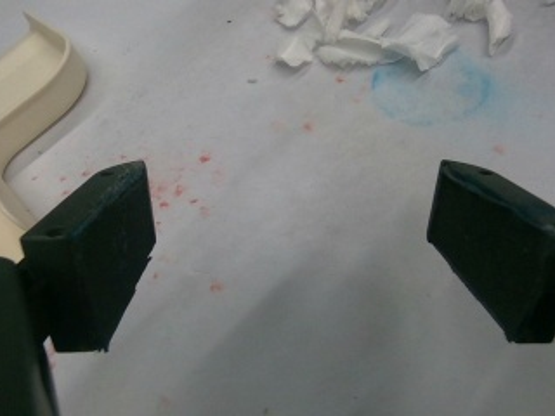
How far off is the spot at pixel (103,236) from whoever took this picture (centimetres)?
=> Around 7.4 centimetres.
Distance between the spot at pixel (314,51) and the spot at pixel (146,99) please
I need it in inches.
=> Around 3.4 inches.
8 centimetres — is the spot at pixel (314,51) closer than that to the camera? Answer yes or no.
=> No.
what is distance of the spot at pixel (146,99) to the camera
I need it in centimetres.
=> Around 18.9 centimetres.
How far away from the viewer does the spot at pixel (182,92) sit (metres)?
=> Around 0.185 metres.
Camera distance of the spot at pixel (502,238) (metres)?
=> Around 0.075 metres.
